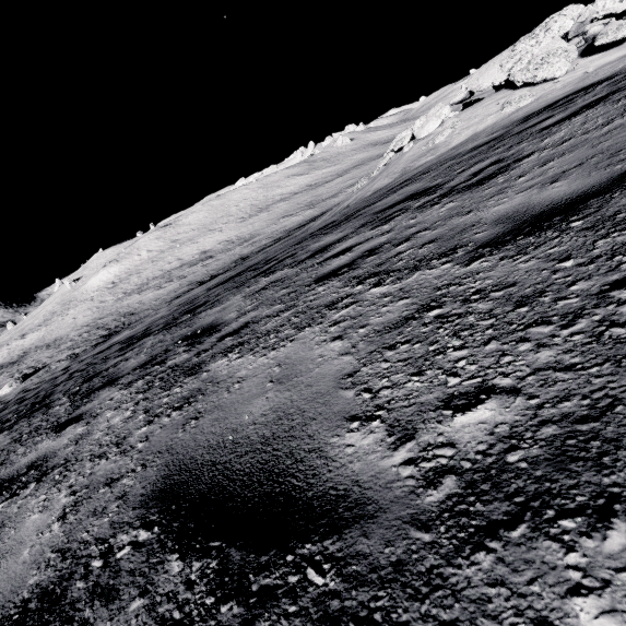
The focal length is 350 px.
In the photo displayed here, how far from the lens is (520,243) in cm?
216

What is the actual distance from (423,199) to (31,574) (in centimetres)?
560

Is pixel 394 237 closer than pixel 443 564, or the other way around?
pixel 443 564

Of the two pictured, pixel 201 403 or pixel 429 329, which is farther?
pixel 201 403

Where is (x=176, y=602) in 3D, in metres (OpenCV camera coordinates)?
(-0.42, 0.88, 1.05)

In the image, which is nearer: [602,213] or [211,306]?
[602,213]

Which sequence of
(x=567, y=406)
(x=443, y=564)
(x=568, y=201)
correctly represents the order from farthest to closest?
(x=568, y=201), (x=567, y=406), (x=443, y=564)

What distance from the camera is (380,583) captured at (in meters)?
0.81

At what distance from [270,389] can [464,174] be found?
4.83m

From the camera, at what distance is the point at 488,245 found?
239 centimetres

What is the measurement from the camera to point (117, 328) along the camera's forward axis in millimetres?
29452

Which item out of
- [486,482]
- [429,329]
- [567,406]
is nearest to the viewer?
[486,482]

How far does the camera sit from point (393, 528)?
92 centimetres

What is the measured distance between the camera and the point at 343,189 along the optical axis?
4548 centimetres

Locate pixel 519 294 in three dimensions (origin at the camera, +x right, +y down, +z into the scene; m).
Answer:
(0.95, -0.09, 1.64)

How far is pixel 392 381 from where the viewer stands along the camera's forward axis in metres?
1.52

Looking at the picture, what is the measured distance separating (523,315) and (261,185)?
82.7 meters

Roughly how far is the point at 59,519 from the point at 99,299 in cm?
6492

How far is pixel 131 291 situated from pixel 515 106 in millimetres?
53414

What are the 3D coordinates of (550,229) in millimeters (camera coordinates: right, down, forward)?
(1391, -489, 2109)

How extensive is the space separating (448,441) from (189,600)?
917 millimetres

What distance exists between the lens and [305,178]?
71285 mm

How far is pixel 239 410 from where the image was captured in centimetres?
205
